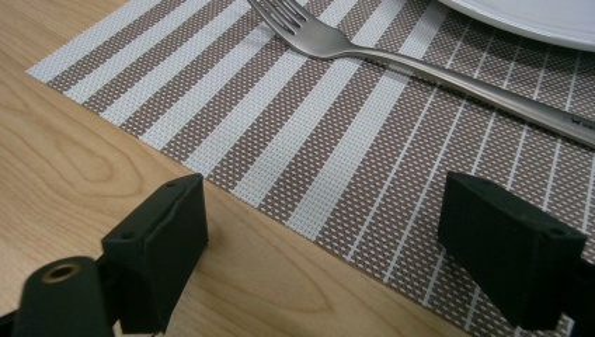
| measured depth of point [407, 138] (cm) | 12 |
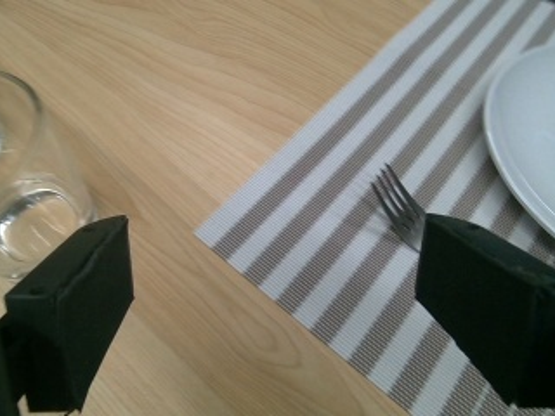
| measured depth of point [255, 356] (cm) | 19 |
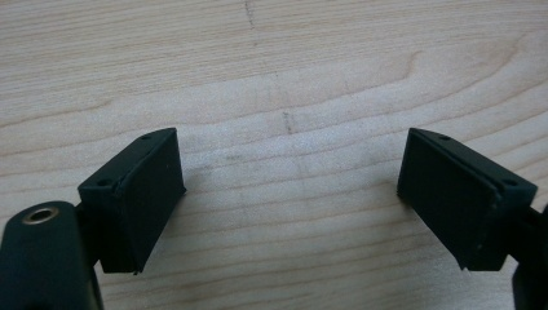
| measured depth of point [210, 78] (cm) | 12 |
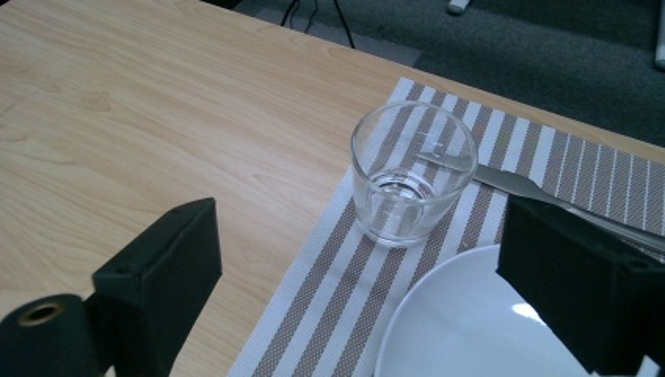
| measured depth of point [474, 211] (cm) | 27 |
